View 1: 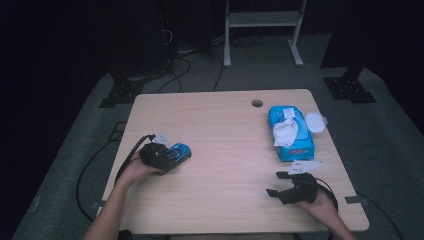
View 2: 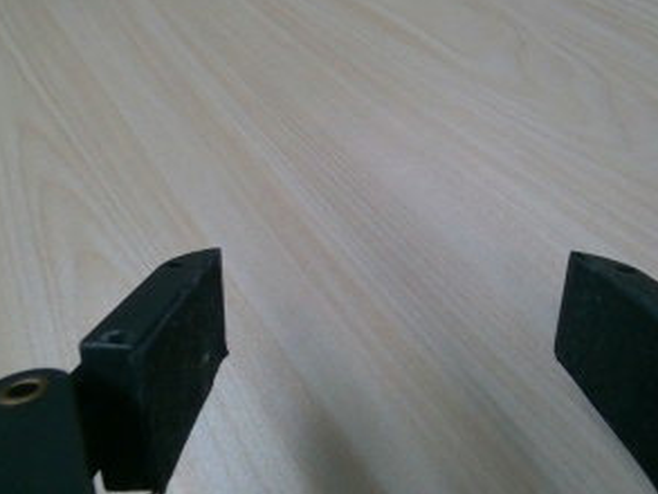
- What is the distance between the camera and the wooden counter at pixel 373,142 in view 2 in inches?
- About 6.8 in
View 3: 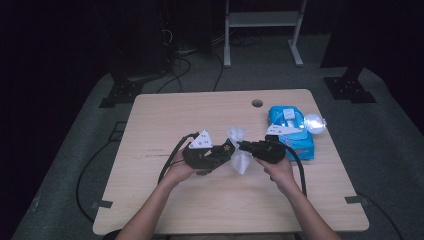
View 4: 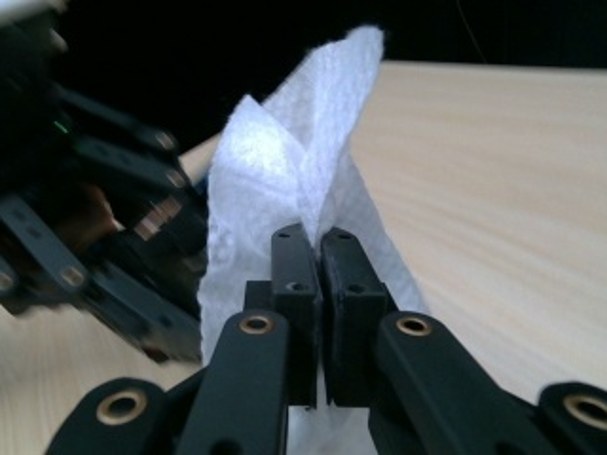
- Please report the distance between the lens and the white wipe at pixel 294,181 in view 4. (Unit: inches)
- About 5.1 in
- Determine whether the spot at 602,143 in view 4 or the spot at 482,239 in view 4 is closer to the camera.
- The spot at 482,239 in view 4
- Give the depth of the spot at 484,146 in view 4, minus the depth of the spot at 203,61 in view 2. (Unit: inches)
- 5.1 in
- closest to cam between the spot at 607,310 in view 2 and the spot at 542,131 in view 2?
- The spot at 607,310 in view 2
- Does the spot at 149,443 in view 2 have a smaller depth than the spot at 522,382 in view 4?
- Yes
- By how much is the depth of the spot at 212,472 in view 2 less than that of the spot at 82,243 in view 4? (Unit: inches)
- 2.4 in
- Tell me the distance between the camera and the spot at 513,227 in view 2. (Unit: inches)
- About 5.8 in
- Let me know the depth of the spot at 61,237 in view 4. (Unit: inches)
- About 7.0 in
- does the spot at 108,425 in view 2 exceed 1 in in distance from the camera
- Yes
